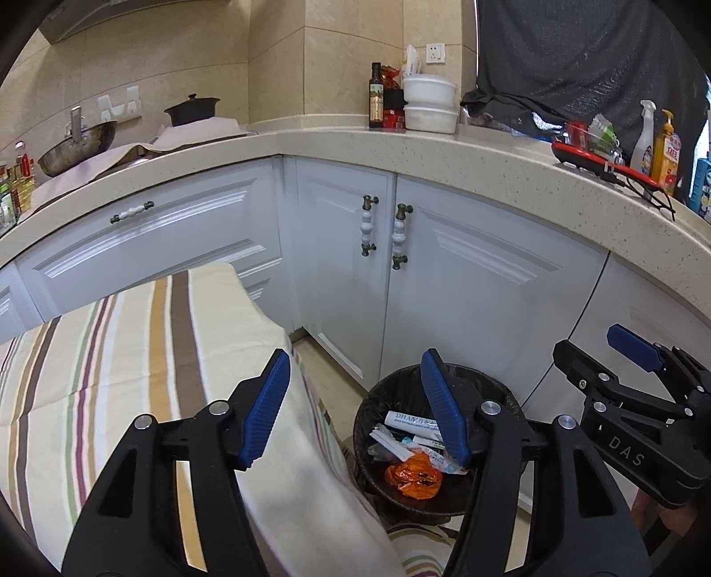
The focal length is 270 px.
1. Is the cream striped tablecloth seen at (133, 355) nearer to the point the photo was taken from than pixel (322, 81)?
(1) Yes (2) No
1
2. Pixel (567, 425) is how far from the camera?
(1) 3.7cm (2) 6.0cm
2
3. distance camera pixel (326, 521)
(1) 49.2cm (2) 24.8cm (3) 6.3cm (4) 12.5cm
4
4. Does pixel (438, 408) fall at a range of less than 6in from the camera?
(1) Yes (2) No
1
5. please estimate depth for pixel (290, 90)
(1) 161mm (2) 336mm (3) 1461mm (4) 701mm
4
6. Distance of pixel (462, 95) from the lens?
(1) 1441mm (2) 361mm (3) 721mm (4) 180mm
3
